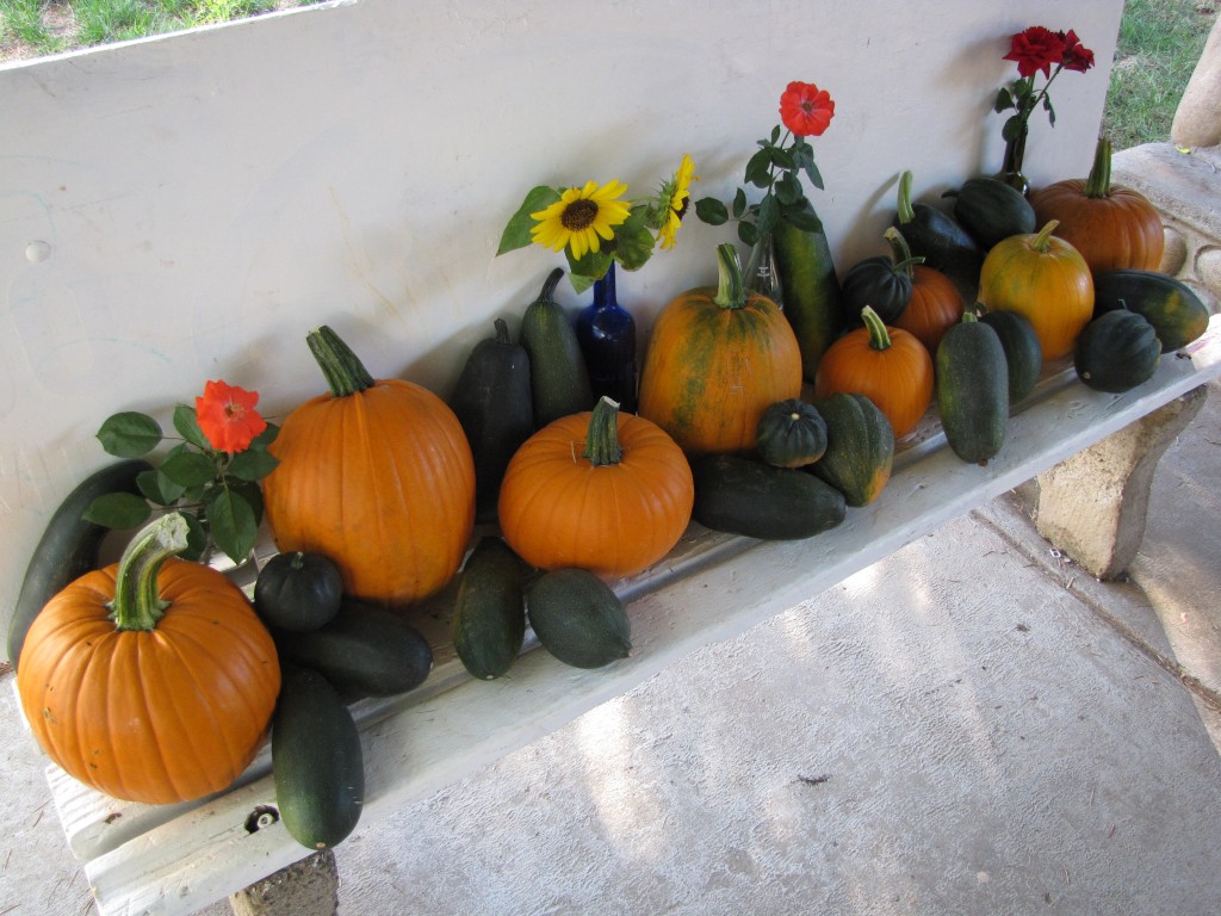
What is the longest measurement of the ribbed green squash at (972, 390) in meters? Leave out the unit.
Answer:
0.20
Which lies at the greater depth: the bench leg at (1110, 491) or the green zucchini at (315, 761)?
Answer:
bench leg
narrower than 0.24 metres, the bench leg at (1110, 491)?
Answer:
yes
Planning a pinch grasp on the ribbed green squash at (972, 390): how wide is it in meters? Leave out the unit.
Answer:
0.09
